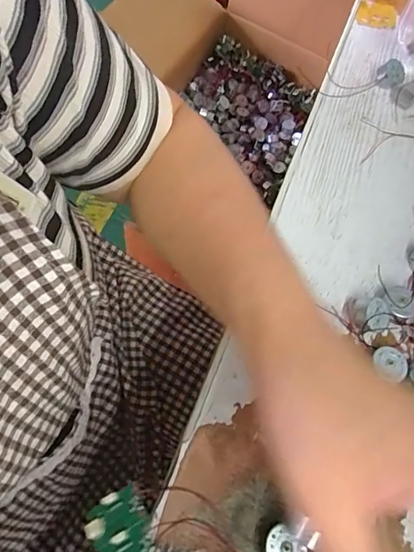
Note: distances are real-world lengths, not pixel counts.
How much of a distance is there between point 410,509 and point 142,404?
0.291 m

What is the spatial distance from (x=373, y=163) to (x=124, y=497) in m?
0.308

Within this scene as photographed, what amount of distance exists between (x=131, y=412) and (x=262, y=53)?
2.273 ft

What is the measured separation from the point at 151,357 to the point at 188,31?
66.9 centimetres

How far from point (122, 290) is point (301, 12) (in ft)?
1.902

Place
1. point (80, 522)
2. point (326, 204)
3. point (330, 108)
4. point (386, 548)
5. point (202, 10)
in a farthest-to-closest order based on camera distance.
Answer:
point (202, 10)
point (80, 522)
point (330, 108)
point (326, 204)
point (386, 548)

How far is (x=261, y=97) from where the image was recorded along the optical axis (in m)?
0.781

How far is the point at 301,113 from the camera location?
79.2cm

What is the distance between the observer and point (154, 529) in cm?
22.6

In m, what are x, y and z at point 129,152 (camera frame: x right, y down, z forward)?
(-0.050, -0.079, 0.267)

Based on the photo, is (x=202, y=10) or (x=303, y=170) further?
(x=202, y=10)

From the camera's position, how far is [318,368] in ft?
0.564

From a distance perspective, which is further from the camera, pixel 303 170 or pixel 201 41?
pixel 201 41

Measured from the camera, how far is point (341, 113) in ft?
1.235

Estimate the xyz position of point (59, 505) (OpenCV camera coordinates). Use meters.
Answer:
(-0.132, 0.206, 0.404)

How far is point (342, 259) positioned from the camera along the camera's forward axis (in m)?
0.322

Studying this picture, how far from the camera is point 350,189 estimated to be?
342 millimetres

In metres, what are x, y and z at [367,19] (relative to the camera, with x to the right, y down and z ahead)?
(0.172, -0.275, 0.433)

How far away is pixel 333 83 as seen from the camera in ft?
1.286

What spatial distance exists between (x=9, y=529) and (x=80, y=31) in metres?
0.366

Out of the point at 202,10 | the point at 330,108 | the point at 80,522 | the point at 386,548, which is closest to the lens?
the point at 386,548

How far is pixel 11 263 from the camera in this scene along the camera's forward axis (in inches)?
7.75

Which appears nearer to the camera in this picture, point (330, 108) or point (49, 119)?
point (49, 119)
